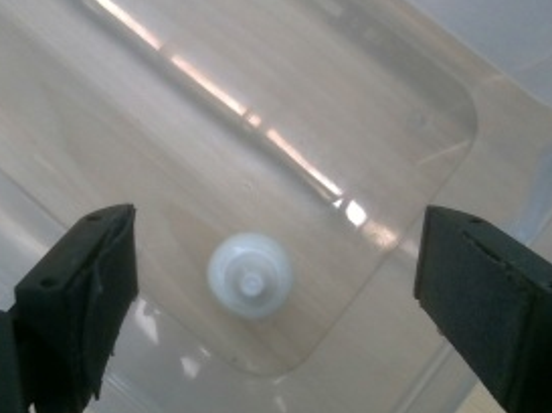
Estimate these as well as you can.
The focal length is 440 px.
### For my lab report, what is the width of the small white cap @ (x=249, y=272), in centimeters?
Looks like 4.0 centimeters.

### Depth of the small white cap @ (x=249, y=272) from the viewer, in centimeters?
Its depth is about 20.7 centimeters.

